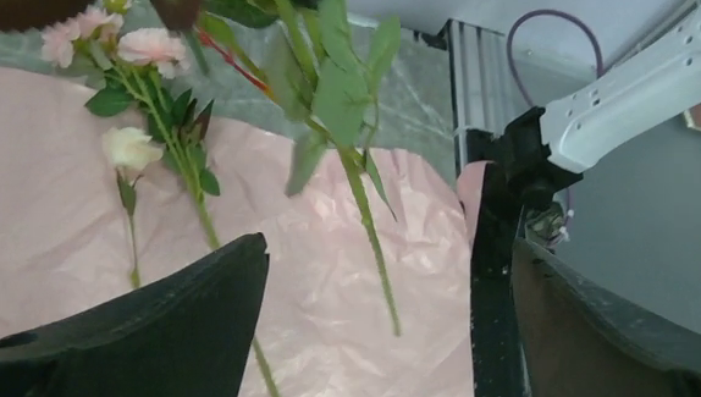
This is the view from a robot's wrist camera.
Question: Of the surface at (194, 142) and the surface at (669, 362), is the latter farther from the camera? (yes/no)
Answer: No

Question: Where along the depth axis is the surface at (9, 61), counting from the camera? I need it in millimeters.
Answer: 536 mm

Question: Would you say the surface at (205, 364) sits under 50 mm away from the camera? (yes/no)
Answer: No

Question: Find the distance between the surface at (125, 103) and the camera. I need it in millimeters.
Answer: 526 mm

Question: What distance separates the surface at (467, 240) from the camera? I need it in millimeters.
Answer: 595 mm

Question: How far away from the viewer does the surface at (442, 26) sit? I need it in millimeters.
Answer: 773 mm

